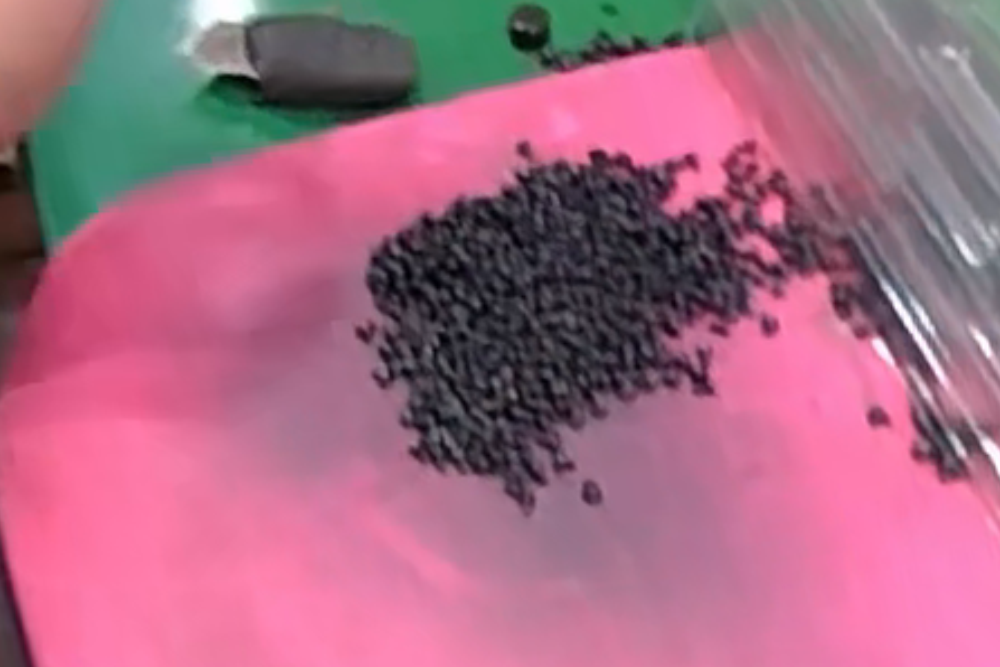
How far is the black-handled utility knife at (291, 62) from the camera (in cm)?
53.3
